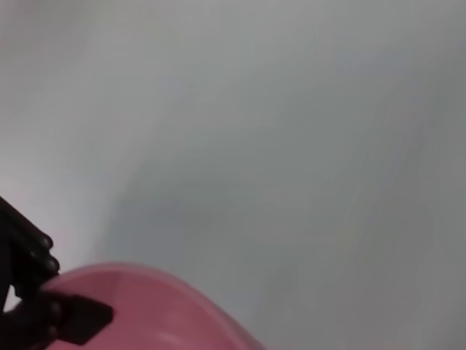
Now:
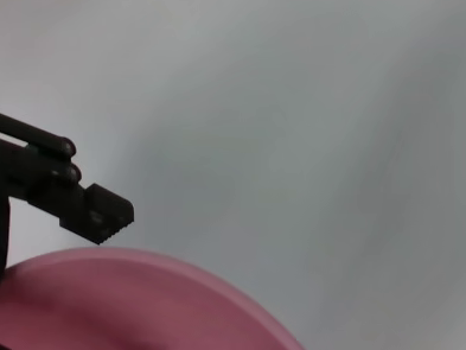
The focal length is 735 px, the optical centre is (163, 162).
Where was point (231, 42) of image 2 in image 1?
[209, 83]
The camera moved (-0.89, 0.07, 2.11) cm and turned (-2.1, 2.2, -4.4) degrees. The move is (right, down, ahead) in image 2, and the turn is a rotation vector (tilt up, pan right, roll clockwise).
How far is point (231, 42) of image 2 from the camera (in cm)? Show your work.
Same point in image 1: (209, 83)
Lens distortion: small
Corrected for the turn = (209, 83) rotated by (2.1, -2.2, 4.4) degrees = (188, 59)
Disparity in x = 188 - 231 = -43 px
Pixels from centre = 188 - 163 = 25 px
Depth = (focal length · move right - pixels from centre · move ahead) / disparity = (735 · (-0.89) - 25 · 2.11) / (-43) = (-654.15 - 52.75) / (-43) = -706.9 / (-43) = 16.4 cm
